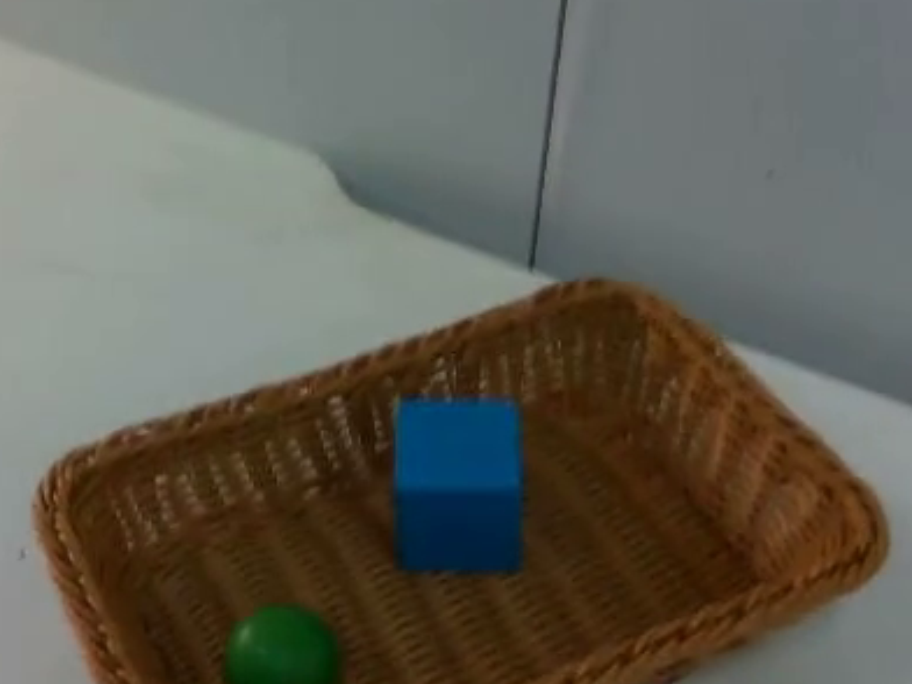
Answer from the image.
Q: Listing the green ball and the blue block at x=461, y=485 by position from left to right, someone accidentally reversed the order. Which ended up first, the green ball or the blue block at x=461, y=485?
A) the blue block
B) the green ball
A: A
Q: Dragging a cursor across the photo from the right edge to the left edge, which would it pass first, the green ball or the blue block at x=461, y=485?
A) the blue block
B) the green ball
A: A
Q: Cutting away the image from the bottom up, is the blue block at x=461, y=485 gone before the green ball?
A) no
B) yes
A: A
